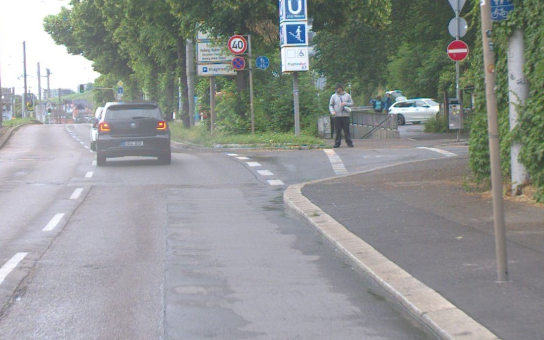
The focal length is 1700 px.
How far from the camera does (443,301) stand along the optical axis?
12642 mm

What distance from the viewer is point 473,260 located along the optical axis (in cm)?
1496

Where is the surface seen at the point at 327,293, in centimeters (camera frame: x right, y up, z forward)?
(45, -99, 1385)

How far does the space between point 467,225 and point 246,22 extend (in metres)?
37.3

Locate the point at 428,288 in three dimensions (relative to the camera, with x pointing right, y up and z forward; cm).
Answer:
(123, -93, 1355)

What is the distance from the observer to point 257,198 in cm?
2676

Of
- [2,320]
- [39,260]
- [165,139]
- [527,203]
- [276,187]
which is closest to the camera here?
[2,320]

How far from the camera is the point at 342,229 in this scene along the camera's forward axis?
19.3 m

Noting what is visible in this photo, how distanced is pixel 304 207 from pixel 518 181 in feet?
10.0

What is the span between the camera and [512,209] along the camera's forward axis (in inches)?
809

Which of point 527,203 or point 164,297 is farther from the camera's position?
point 527,203

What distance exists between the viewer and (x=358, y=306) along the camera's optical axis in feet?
43.2

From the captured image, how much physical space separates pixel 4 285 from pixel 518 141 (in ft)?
34.2

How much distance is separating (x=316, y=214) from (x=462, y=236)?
16.9 feet

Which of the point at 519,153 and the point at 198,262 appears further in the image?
the point at 519,153

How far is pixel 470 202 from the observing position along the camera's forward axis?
2200cm

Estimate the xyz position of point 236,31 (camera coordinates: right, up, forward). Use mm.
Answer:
(-1277, 4877, 60404)

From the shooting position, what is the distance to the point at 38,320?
12105 mm

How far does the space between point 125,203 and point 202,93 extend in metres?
51.2

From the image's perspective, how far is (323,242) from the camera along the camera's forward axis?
61.4 feet

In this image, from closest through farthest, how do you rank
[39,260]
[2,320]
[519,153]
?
[2,320] → [39,260] → [519,153]

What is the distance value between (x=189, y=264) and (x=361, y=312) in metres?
3.90

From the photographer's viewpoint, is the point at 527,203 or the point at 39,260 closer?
the point at 39,260
